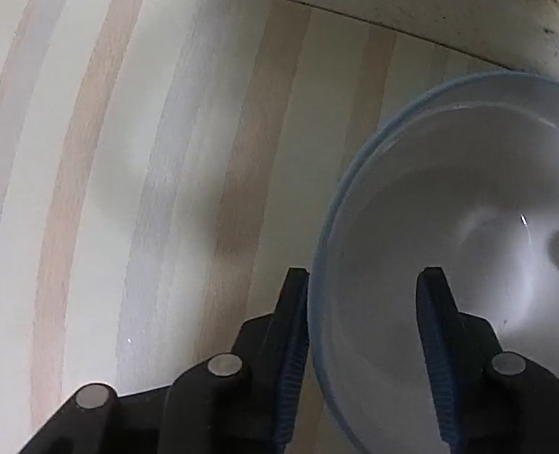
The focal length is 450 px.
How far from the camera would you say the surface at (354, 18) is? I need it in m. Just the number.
0.182
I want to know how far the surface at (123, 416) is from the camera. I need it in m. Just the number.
0.076
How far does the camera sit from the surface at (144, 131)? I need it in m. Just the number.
0.176
